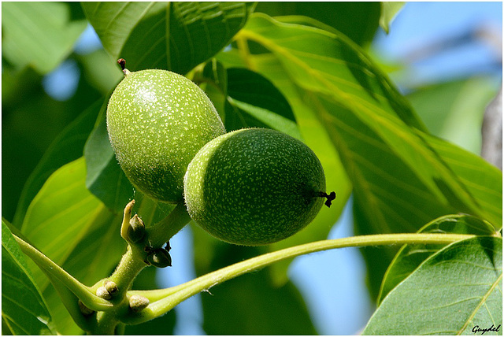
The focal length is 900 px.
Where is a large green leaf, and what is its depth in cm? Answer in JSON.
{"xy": [370, 132], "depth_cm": 37.1}
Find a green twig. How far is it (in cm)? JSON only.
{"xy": [267, 259], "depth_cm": 28.1}
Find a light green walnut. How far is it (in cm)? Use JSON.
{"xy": [255, 187], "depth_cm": 24.0}
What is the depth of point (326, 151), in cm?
40.6
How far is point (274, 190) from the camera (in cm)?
24.0
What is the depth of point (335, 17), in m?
0.416
